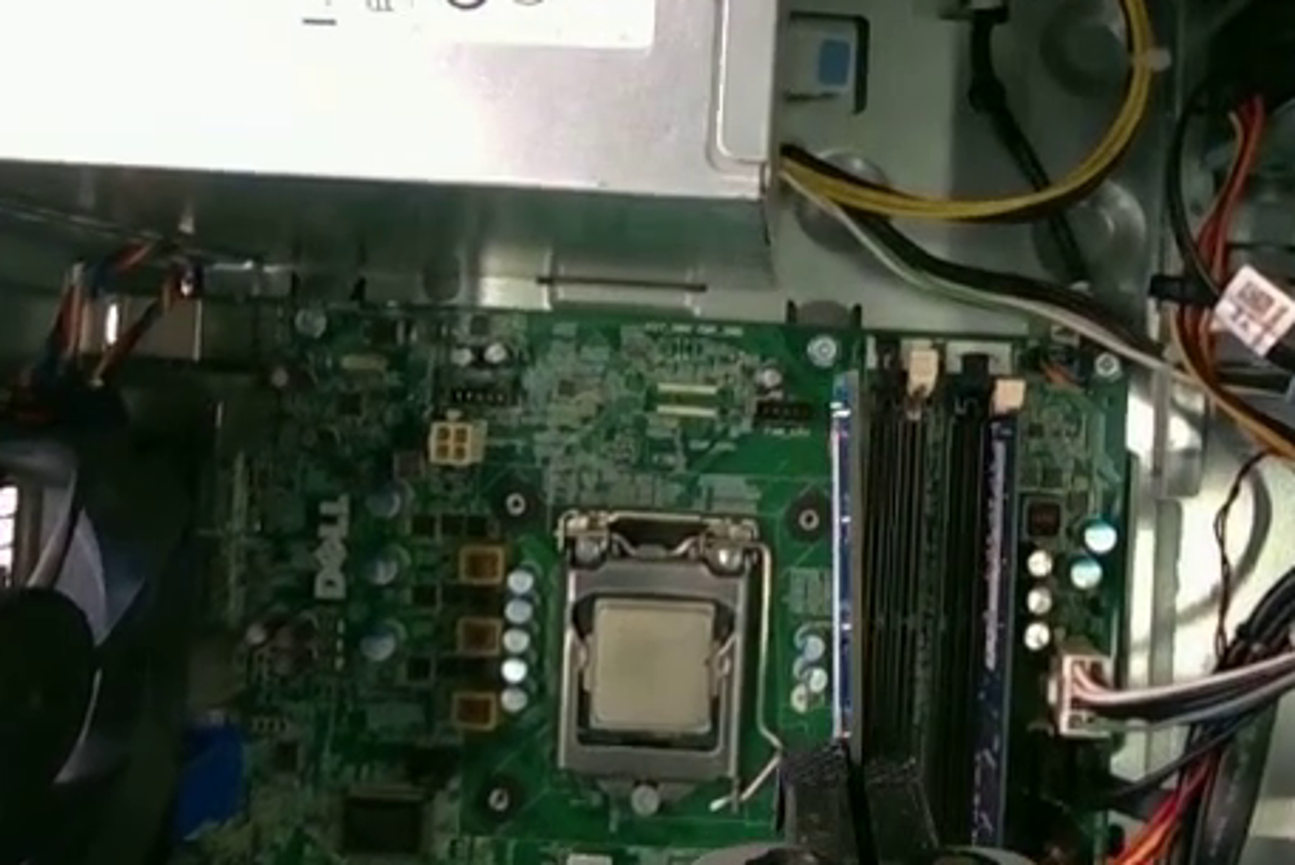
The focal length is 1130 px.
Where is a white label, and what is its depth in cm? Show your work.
Position in the image: (1253, 310)
Endpoints: (1225, 286), (1284, 334)
Span in pixels = √((1284 - 1225)² + (334 - 286)²) = 76 px
Real span ≈ 1.4 cm
Distance = focal length × real span / span in pixels = 1130 × 1.4 / 76 = 20.8 cm
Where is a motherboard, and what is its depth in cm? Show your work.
Position in the image: (542, 614)
Endpoints: (235, 634), (1044, 663)
Span in pixels = √((1044 - 235)² + (663 - 634)²) = 810 px
Real span ≈ 20.4 cm
Distance = focal length × real span / span in pixels = 1130 × 20.4 / 810 = 28.5 cm
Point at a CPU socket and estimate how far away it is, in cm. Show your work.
Position in the image: (656, 585)
Endpoints: (652, 780), (662, 514)
Span in pixels = √((662 - 652)² + (780 - 514)²) = 266 px
Real span ≈ 6.6 cm
Distance = focal length × real span / span in pixels = 1130 × 6.6 / 266 = 28.0 cm
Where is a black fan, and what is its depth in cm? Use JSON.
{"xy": [38, 650], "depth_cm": 19.0}
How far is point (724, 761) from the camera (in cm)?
27.9
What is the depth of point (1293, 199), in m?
0.29
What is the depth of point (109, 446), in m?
0.21
